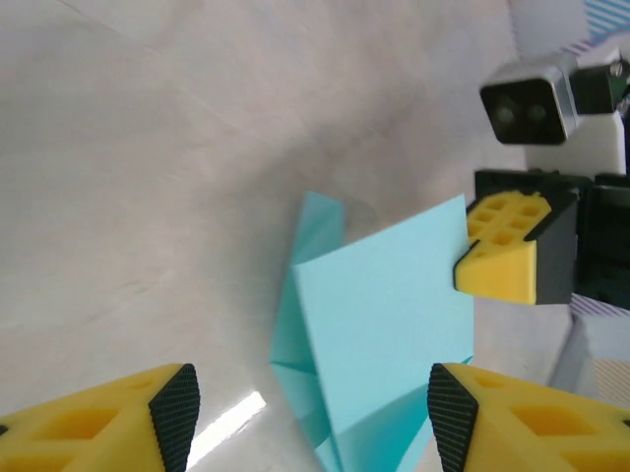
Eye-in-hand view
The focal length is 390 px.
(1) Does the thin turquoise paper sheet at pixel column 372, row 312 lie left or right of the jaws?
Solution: right
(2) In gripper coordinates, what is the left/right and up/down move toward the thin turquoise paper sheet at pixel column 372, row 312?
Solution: right: 2.7 cm, down: 3.3 cm
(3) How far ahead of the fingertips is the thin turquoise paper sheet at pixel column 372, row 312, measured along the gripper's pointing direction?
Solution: about 7.2 cm
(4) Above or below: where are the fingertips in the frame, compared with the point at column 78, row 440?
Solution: above
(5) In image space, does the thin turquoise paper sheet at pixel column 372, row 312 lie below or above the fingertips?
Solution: above
